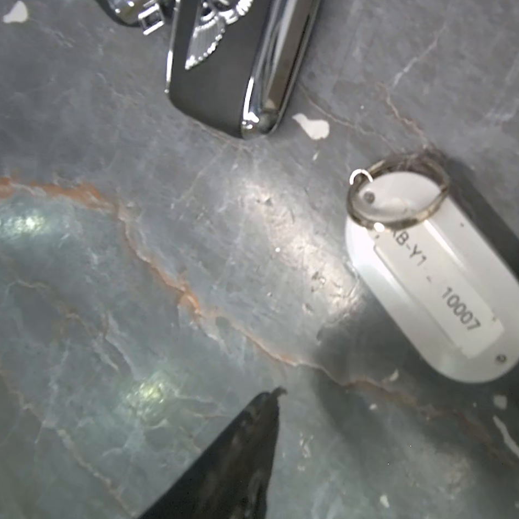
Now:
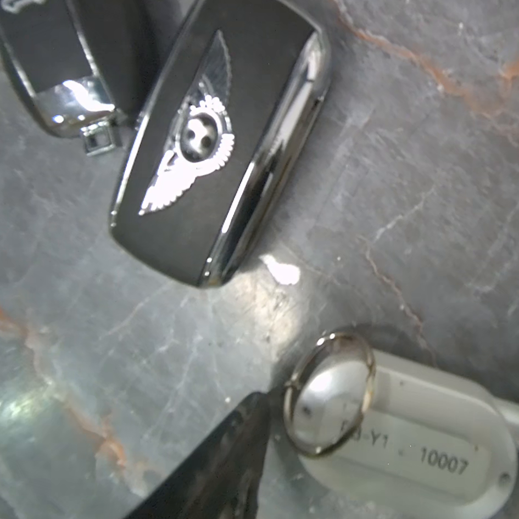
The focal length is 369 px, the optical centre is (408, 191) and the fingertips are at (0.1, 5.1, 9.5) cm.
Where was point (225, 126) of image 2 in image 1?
out of view
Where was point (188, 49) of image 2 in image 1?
out of view
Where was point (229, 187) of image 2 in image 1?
[254, 30]
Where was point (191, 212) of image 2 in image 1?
[225, 59]
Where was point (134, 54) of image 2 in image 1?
out of view
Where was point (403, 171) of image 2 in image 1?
[414, 13]
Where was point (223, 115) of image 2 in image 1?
out of view
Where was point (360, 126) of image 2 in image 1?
out of view
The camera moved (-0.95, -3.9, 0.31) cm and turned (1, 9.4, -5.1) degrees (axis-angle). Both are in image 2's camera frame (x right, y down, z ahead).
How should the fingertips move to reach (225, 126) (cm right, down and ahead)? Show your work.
In image 1: out of view, so can't triangulate
Depth ≈ 8.1 cm
Right of the camera = (x − centre x) × depth / focal length = (225 − 408) × 8.1 / 369 = -4.0 cm
Down from the camera = (y − centre y) × depth / focal length = (126 − 191) × 8.1 / 369 = -1.4 cm
From the fingertips = (right, down, depth) − fingertips = (-4.0, -1.4, 8.1) − (0.1, 5.1, 9.5) = (-4.1, -6.5, -1.4) cm
Between the fingers? no
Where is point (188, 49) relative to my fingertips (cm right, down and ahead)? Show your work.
In image 1: out of view, so can't triangulate
Depth ≈ 8.1 cm
Right of the camera ≈ -4.8 cm
Down from the camera ≈ -2.9 cm
From the fingertips = (right, down, depth) − fingertips = (-4.8, -2.9, 8.1) − (0.1, 5.1, 9.5) = (-4.9, -8.0, -1.4) cm
Between the fingers? no
